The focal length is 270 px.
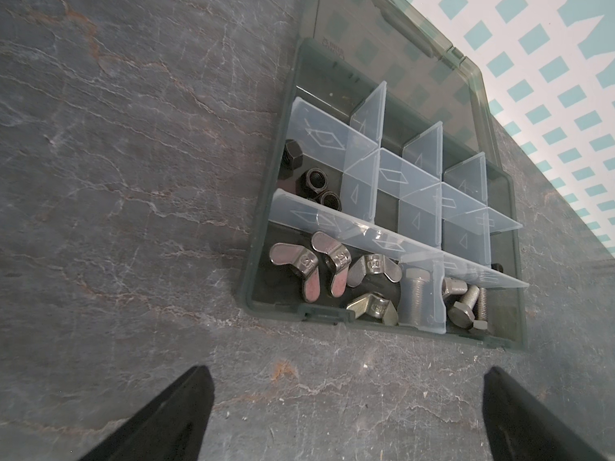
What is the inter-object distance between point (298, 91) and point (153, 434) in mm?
249

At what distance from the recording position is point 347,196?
238 mm

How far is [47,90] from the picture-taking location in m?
0.183

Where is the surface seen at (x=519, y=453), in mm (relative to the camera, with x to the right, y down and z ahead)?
(55, 54, 65)

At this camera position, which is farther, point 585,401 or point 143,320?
point 585,401

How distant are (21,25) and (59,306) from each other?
15.7 centimetres

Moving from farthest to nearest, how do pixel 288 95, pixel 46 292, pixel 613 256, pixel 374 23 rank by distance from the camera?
pixel 613 256, pixel 374 23, pixel 288 95, pixel 46 292

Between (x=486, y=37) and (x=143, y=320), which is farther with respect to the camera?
(x=486, y=37)

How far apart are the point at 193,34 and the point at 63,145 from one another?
122 millimetres

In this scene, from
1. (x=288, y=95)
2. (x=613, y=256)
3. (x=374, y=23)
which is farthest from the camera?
(x=613, y=256)

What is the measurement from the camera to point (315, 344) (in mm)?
218

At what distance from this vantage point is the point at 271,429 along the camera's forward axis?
0.634 ft

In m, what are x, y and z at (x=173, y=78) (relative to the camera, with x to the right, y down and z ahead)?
(-0.097, -0.105, 0.216)

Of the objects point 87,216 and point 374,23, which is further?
point 374,23

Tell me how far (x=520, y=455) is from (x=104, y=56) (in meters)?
0.283

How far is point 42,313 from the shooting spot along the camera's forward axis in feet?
0.532

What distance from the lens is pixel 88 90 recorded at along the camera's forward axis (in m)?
0.192

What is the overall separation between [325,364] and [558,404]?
39.0 cm

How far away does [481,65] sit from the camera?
0.413m

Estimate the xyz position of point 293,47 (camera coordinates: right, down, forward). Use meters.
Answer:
(-0.012, -0.168, 0.270)

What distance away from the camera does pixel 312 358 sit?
0.705 feet

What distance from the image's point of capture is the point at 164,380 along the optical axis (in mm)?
176

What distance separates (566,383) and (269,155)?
52.0 centimetres
